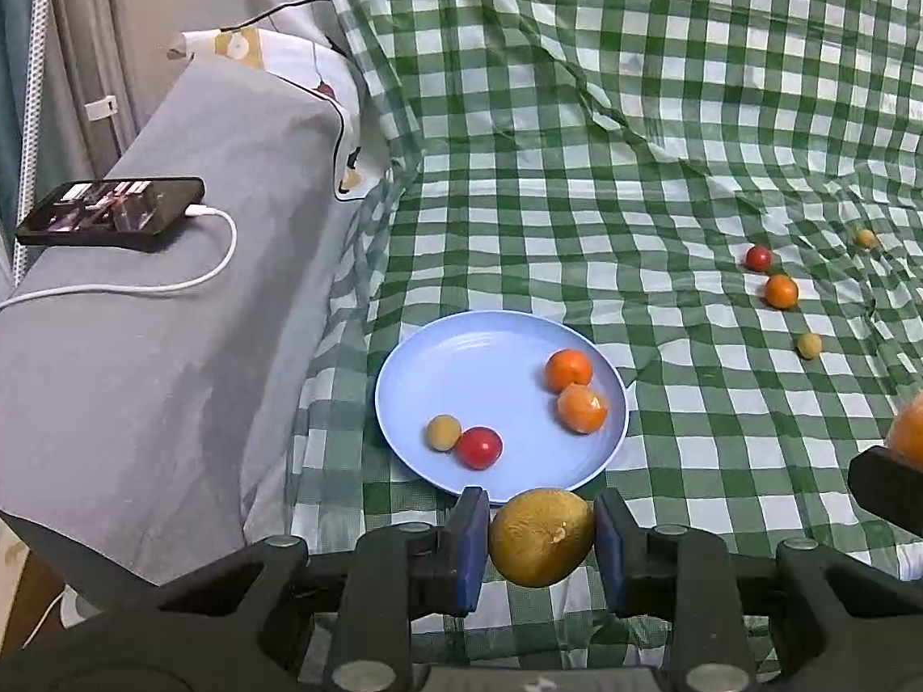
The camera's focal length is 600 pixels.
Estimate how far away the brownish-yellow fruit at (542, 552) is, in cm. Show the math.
Physical span ~ 2.3 cm
Opposite edges: (542, 488), (542, 588)
Span in pixels = 588 - 488 = 100 px
Depth = focal length * physical span / span in pixels = 600 * 2.3 / 100 = 13.8 cm
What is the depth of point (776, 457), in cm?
47.3
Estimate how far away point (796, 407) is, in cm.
51.8
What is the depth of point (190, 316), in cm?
33.9
